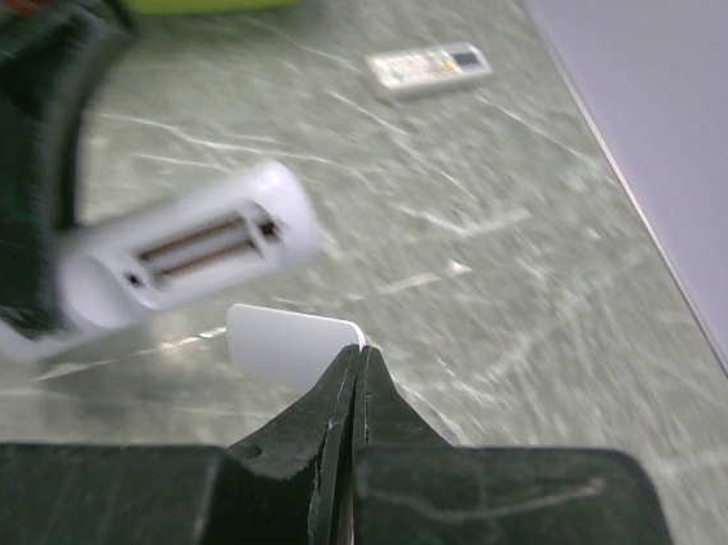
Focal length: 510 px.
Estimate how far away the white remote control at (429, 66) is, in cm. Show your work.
Real span: about 4.5 cm
Edge pixels: (426, 48), (433, 92)
Span in the image = sqrt((433 - 426)^2 + (92 - 48)^2) = 45 px
Depth = focal length * real span / span in the image = 510 * 4.5 / 45 = 51.0 cm
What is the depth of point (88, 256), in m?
0.190
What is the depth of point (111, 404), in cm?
29.2
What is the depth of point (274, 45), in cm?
45.3
